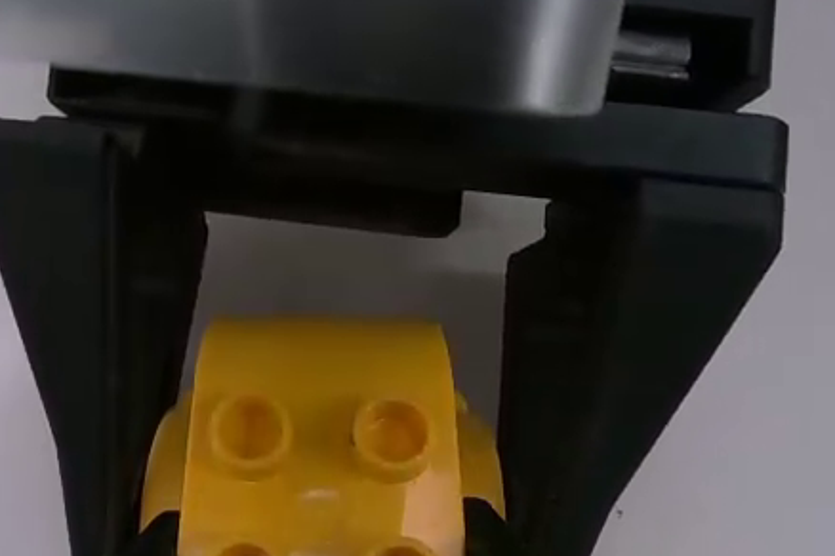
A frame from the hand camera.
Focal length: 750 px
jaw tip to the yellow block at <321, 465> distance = 1.5 cm
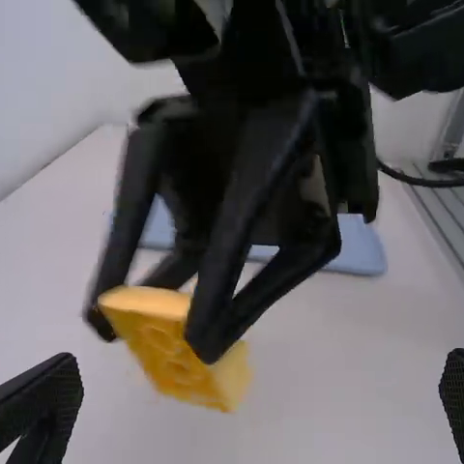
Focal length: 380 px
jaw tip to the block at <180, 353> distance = 2.6 cm
